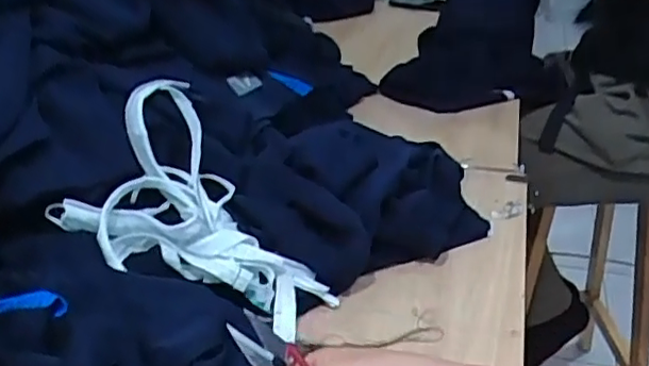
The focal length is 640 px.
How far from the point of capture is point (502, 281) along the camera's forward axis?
651 millimetres

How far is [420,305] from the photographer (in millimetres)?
605

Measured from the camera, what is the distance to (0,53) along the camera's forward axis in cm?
57.3

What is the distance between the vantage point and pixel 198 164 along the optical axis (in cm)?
63.4

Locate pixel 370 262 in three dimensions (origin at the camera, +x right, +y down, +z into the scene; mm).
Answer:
(46, 79, 637)

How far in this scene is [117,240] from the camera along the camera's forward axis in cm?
61.0

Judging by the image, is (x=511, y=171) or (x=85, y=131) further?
(x=511, y=171)

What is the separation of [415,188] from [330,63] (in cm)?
39.3

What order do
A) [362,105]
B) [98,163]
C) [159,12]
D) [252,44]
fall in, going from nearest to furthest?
[98,163], [159,12], [252,44], [362,105]

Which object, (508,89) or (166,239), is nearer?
(166,239)

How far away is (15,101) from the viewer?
57.3cm

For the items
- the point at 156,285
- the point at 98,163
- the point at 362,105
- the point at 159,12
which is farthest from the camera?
the point at 362,105

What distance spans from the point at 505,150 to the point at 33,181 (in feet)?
2.416

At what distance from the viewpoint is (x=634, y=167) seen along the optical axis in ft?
3.205

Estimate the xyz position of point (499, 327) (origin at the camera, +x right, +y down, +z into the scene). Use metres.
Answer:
(0.165, 0.136, 0.603)

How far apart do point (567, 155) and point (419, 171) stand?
0.424 meters

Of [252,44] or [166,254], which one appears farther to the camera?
[252,44]

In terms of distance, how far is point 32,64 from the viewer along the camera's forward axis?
59.9 cm

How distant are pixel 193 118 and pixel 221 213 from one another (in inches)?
4.14

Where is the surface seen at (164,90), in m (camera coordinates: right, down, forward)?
(-0.166, -0.096, 0.665)

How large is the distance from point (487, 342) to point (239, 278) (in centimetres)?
23.2

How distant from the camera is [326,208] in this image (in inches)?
24.58

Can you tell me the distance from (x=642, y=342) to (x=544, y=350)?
0.188 m
